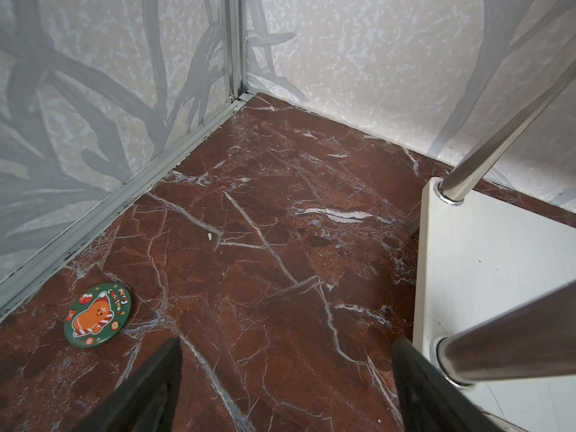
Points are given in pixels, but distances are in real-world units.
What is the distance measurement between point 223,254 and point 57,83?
0.753 ft

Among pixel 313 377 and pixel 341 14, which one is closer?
pixel 313 377

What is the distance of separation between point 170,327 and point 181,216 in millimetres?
113

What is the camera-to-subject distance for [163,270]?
0.243 metres

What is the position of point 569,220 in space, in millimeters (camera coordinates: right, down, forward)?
(412, 7, 355)

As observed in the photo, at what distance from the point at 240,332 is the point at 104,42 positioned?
0.321 m

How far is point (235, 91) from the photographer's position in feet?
1.590

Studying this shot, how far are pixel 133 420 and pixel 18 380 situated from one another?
7.97 inches

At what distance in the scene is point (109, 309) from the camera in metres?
0.209

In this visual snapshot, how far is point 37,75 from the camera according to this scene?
23.0 centimetres

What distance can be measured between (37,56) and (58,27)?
0.107ft

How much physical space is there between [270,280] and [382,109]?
0.345 meters

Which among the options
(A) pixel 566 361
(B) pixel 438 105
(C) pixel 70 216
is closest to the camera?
(A) pixel 566 361

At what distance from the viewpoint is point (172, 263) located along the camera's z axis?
0.248 m

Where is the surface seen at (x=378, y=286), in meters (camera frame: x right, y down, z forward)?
(0.096, 0.070, 0.260)

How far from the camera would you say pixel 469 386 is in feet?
0.507

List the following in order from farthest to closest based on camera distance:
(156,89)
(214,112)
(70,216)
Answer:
(214,112), (156,89), (70,216)

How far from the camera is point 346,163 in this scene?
14.56 inches

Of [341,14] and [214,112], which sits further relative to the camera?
[214,112]

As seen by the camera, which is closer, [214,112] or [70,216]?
[70,216]

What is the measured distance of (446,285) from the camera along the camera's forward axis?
194 mm

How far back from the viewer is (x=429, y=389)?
70mm

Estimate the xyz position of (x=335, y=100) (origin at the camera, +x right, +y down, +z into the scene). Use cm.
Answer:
(8.8, -19.7, 44.8)
